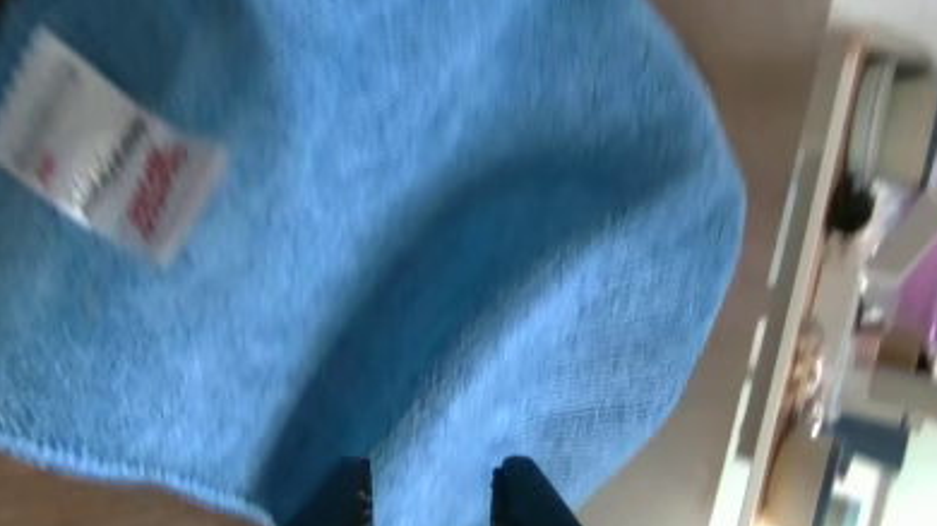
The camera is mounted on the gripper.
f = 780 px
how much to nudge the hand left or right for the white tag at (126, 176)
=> From here, 0.049 m to the left.
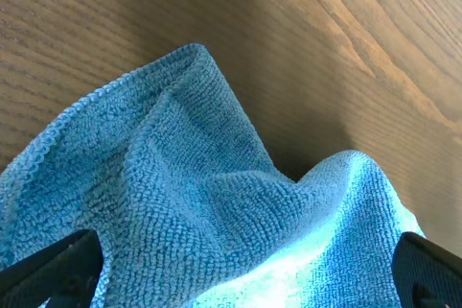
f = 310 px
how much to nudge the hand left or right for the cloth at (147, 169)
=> From here, 0.035 m to the left.
